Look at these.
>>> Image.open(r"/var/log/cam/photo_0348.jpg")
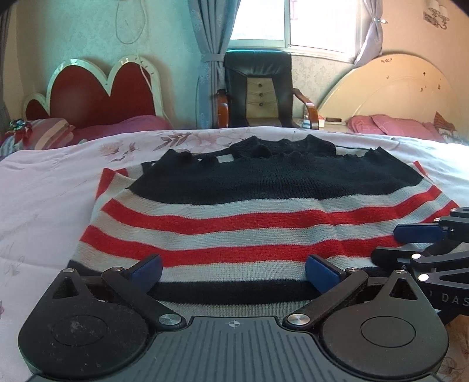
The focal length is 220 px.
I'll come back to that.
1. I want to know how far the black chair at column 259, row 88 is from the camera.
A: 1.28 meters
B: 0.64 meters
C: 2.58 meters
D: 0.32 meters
A
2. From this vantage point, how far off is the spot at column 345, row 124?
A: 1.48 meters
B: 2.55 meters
A
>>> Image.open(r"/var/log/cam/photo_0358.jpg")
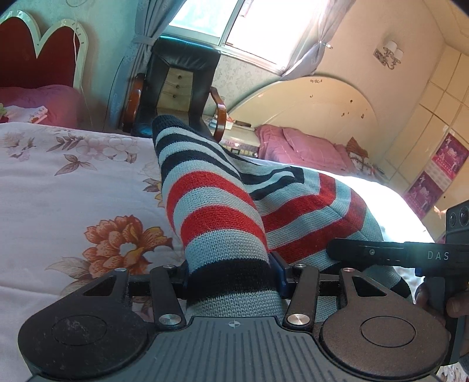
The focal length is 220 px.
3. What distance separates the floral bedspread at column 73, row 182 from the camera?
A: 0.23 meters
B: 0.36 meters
A
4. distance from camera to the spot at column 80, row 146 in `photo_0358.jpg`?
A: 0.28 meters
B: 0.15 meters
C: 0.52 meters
A
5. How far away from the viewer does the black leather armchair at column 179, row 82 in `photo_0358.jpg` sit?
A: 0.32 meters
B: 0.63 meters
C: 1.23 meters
C
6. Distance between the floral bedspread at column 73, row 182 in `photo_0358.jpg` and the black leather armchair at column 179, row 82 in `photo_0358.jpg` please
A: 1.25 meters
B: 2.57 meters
A
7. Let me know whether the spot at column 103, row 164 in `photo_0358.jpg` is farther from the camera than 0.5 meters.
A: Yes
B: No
B
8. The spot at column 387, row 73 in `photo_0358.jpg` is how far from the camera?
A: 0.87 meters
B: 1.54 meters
B
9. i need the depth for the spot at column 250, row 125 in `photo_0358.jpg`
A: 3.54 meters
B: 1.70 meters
B
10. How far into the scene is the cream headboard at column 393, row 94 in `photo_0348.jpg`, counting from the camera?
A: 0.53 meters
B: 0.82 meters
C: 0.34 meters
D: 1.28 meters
D
